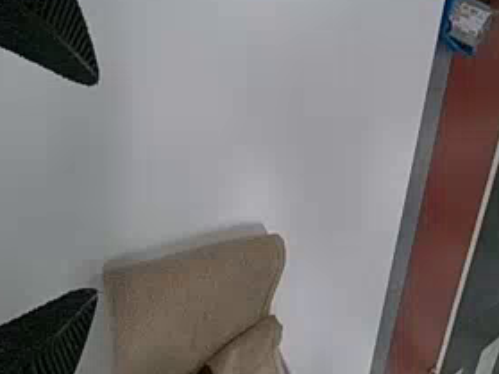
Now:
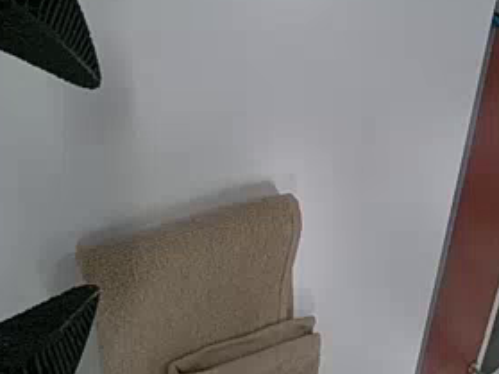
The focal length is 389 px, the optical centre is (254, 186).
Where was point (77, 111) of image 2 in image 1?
[60, 131]
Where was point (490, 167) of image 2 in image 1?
[448, 180]
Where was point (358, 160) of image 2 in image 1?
[315, 176]
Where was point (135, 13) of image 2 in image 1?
[114, 46]
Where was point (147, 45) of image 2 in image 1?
[124, 74]
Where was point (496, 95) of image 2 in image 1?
[453, 113]
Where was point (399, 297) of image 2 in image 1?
[354, 302]
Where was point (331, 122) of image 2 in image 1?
[290, 142]
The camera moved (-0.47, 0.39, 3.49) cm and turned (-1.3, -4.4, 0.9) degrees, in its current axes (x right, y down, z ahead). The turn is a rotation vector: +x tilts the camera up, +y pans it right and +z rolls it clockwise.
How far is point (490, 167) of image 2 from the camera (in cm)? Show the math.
In image 1: (448, 180)
Lens distortion: small
With the camera's turn undone = (448, 180) rotated by (1.3, 4.4, -0.9) degrees = (487, 167)
Shift in x = 487 − 490 = -3 px, too small to triangulate
Depth by eye ≈ 223.1 cm
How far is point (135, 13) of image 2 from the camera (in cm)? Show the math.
In image 1: (114, 46)
Lens distortion: small
With the camera's turn undone = (114, 46) rotated by (1.3, 4.4, -0.9) degrees = (144, 41)
Shift in y = 41 − 13 = 28 px
Pixels from centre = 41 − 186 = -145 px
Depth = (focal length × move down − pixels from centre × move ahead) ÷ shift = (389 × 0.39 − (-145) × 3.49) ÷ 28 = (151.71 − (-506.05)) ÷ 28 = 657.76 ÷ 28 = 23.5 cm
